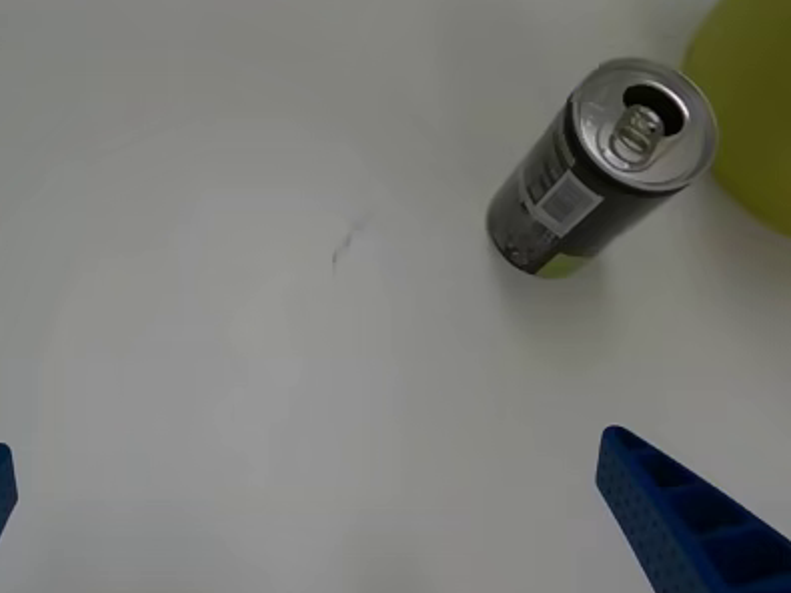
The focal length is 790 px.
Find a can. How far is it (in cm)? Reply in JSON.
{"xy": [625, 139], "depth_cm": 26.9}
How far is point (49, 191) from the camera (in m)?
0.339
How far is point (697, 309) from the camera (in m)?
0.360
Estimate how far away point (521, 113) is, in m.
0.387
